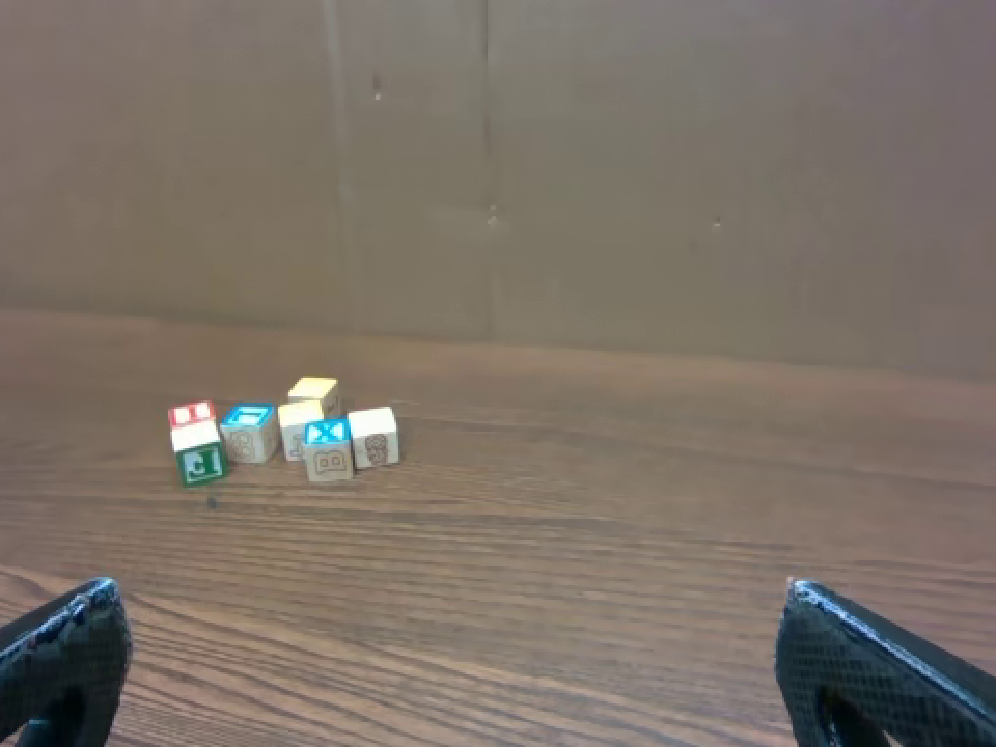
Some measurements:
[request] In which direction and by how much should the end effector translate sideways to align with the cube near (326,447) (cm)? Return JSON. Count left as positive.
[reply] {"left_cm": 8.2}
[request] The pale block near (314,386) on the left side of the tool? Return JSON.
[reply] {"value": true}
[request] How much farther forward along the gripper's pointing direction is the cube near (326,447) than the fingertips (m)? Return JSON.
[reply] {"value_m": 0.307}
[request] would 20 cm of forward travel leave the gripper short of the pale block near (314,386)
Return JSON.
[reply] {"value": true}
